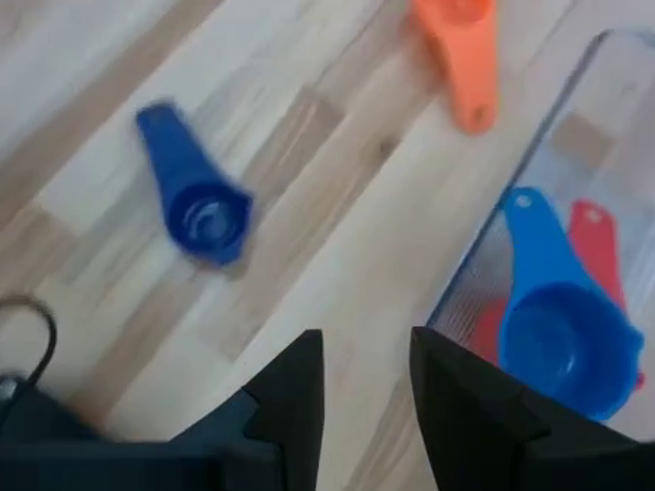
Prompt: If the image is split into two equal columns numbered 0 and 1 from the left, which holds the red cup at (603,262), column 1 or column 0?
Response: column 1

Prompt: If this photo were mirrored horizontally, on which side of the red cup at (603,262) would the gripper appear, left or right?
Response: right

